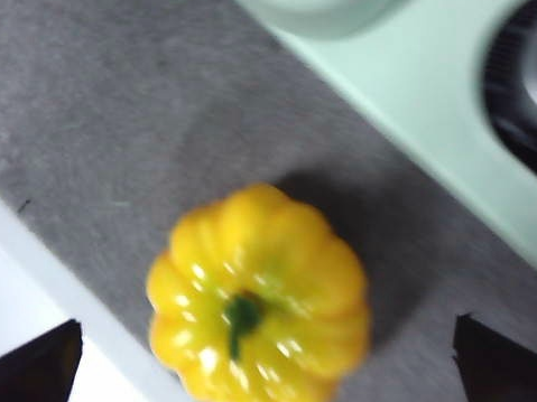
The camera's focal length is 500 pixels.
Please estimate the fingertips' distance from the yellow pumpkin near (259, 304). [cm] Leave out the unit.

4.7

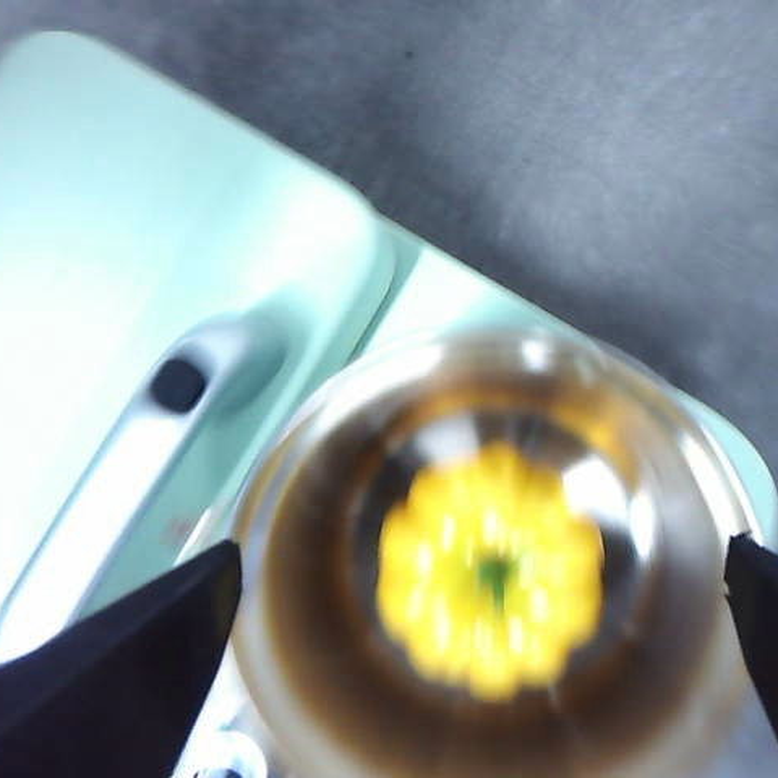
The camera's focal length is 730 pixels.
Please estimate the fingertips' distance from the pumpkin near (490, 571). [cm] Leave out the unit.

11.6

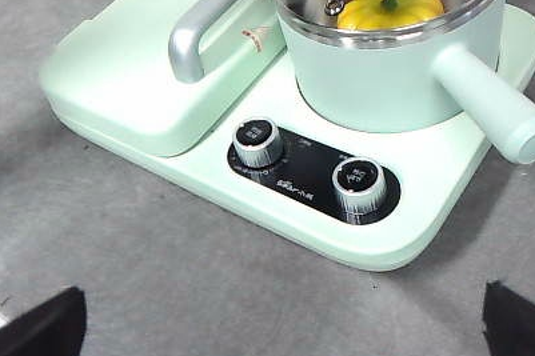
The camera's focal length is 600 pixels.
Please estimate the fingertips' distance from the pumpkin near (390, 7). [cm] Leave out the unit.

33.8

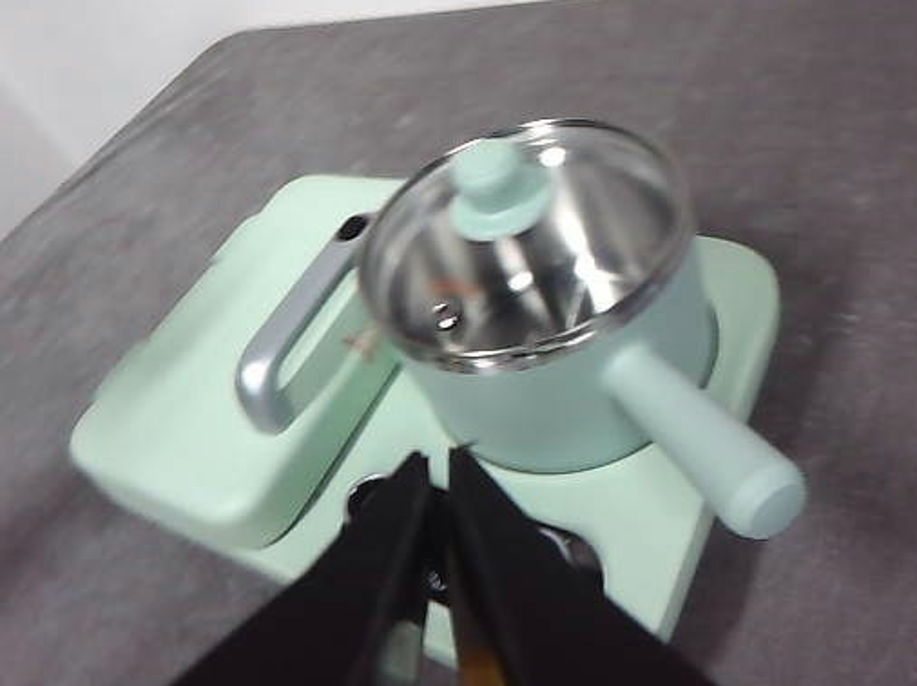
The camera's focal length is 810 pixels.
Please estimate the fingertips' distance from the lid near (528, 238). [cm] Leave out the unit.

24.0

